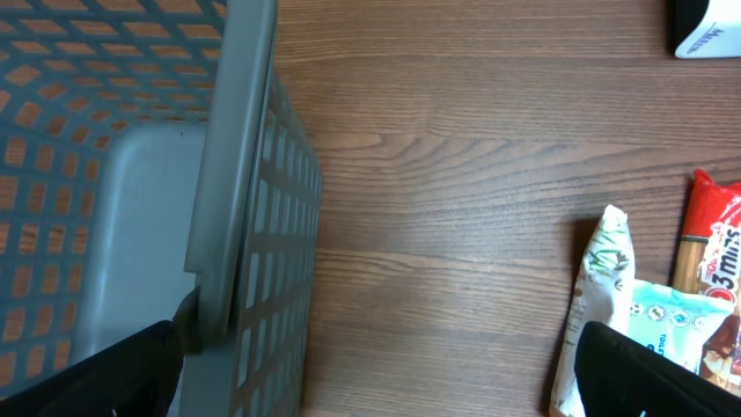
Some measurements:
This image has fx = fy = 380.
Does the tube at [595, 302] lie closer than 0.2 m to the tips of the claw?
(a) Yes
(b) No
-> b
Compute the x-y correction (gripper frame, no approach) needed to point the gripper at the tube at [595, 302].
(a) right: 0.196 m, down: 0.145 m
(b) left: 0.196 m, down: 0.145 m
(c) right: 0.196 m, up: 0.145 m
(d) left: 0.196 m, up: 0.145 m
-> a
